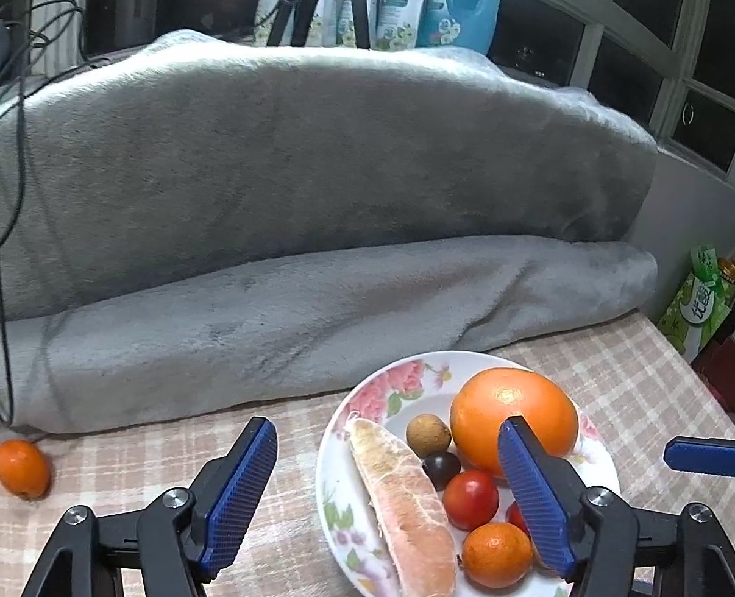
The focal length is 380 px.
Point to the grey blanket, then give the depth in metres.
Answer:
(273, 163), 0.196 metres

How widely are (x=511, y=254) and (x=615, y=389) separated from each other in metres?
0.156

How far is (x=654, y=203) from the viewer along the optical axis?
14.13 inches

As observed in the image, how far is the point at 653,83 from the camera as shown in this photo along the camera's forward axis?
3.759 feet

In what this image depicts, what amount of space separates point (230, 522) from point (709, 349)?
0.826 meters

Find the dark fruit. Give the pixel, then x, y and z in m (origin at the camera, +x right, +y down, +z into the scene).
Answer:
[442, 471], at (0.040, 0.093, 0.184)

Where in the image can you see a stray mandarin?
(22,468)

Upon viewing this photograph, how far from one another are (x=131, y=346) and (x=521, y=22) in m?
1.306

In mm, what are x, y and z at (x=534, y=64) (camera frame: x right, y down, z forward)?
(551, -810, 1005)

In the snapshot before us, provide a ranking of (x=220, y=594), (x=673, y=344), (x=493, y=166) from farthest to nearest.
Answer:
1. (x=673, y=344)
2. (x=493, y=166)
3. (x=220, y=594)

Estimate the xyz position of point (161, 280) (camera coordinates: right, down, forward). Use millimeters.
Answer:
(-131, -13, 213)

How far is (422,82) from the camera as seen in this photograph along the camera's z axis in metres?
0.194

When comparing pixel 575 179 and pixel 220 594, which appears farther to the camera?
pixel 575 179

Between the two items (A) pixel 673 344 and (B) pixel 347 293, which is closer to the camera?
(B) pixel 347 293

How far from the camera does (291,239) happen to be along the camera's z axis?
0.765ft

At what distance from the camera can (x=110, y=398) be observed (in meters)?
0.181

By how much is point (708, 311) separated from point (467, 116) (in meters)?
0.647

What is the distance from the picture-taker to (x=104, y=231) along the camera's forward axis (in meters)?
0.175

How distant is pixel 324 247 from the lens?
246 mm

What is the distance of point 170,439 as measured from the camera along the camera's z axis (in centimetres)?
20.1
